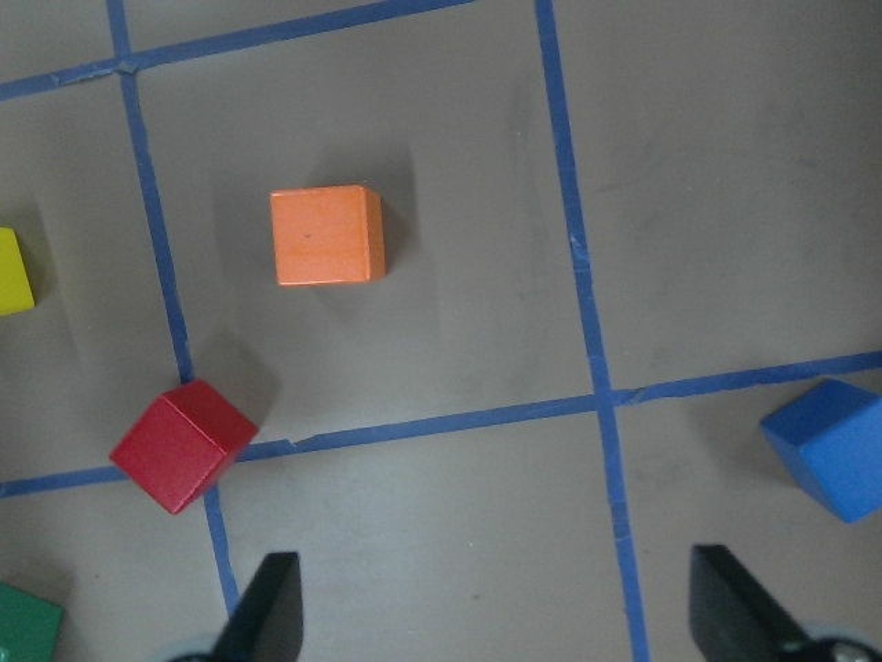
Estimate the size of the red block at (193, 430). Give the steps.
Physical span ≈ 6.4 cm
Edges: (143, 487), (222, 399)
Apparent span = sqrt((222 - 143)^2 + (487 - 399)^2) = 118 px
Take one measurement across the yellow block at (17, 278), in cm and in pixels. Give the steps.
Physical span ≈ 4.3 cm
Edges: (17, 242), (17, 312)
Apparent span = 312 - 242 = 70 px
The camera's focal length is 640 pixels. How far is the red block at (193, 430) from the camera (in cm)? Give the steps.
Distance = focal length * physical span / apparent span = 640 * 6.4 / 118 = 34.7 cm
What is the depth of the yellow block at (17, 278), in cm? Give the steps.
Distance = focal length * physical span / apparent span = 640 * 4.3 / 70 = 39.3 cm
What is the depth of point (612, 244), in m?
0.363
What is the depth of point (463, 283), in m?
0.372
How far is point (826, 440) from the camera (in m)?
0.316
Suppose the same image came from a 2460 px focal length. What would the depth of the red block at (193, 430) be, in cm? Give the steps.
Distance = focal length * physical span / apparent span = 2460 * 6.4 / 118 = 133.4 cm
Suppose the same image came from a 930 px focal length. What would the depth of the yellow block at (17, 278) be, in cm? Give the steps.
Distance = focal length * physical span / apparent span = 930 * 4.3 / 70 = 57.1 cm
